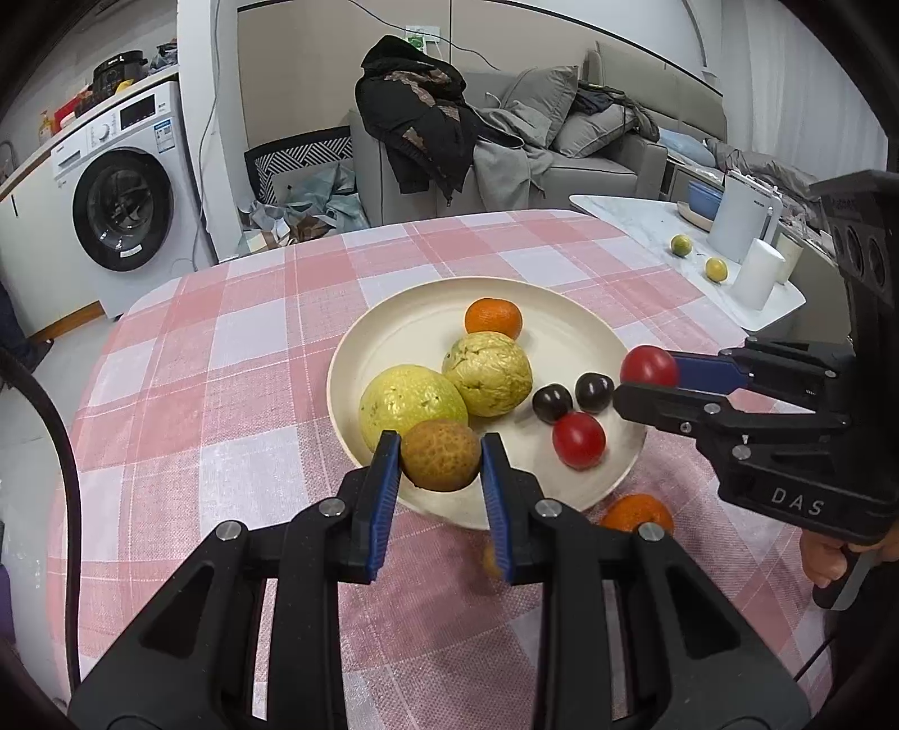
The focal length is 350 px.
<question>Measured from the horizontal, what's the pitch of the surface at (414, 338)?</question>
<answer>9°.</answer>
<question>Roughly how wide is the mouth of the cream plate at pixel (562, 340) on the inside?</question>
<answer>18 cm.</answer>
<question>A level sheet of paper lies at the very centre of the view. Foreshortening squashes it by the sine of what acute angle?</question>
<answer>46°.</answer>
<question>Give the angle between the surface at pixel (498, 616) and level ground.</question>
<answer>0°.</answer>
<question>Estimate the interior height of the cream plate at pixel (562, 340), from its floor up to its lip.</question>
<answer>2 cm.</answer>
